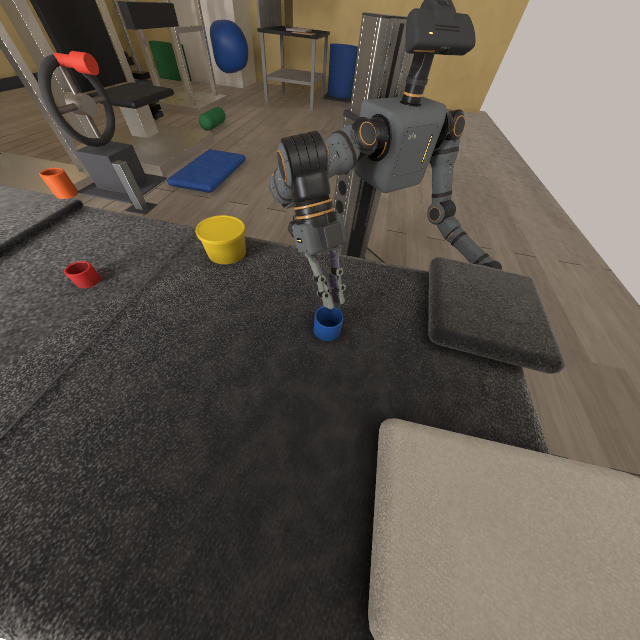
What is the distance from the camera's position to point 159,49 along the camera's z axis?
15.252ft

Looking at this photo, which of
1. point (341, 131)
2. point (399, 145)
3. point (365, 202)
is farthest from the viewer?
point (365, 202)

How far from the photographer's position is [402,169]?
88.2 cm

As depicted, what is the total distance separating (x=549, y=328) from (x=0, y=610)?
990 millimetres

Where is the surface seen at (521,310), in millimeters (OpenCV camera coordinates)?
(477, -22, 588)

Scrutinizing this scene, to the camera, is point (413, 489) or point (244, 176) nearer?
point (413, 489)

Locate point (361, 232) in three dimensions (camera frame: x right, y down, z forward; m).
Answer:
(0.217, -0.458, 1.299)

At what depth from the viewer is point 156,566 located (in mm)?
323

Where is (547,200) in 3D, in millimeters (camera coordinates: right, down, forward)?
(2526, -1327, 2759)

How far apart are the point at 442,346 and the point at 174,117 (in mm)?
4870

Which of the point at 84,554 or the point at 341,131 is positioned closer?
the point at 84,554

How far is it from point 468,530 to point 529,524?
8.8cm

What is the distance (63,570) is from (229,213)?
2262mm

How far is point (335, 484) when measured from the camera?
1.286ft

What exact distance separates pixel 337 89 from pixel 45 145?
456.6cm

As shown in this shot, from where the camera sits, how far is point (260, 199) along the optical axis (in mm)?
2334

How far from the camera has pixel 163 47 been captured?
4.615 meters

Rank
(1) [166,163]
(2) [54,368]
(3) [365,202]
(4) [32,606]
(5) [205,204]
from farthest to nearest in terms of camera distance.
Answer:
(1) [166,163]
(5) [205,204]
(3) [365,202]
(2) [54,368]
(4) [32,606]

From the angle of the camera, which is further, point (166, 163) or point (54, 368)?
point (166, 163)

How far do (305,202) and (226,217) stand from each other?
15.89 inches

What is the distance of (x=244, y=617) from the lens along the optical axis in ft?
0.992

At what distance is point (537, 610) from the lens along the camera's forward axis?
288 millimetres

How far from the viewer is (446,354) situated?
21.91 inches
